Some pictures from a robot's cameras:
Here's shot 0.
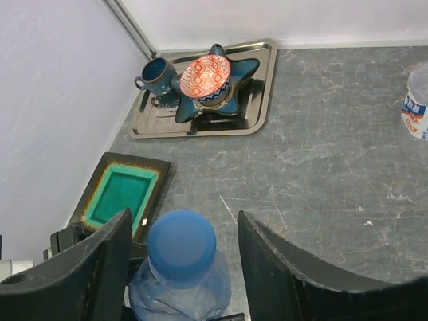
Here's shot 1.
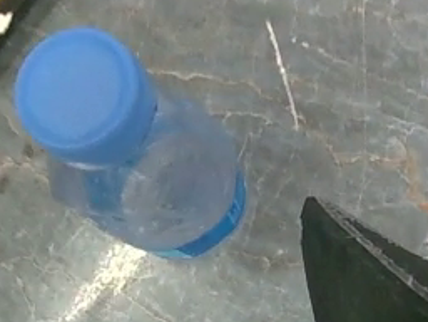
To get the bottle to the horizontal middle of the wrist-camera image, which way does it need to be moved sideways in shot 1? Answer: right
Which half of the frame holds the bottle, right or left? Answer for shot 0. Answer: right
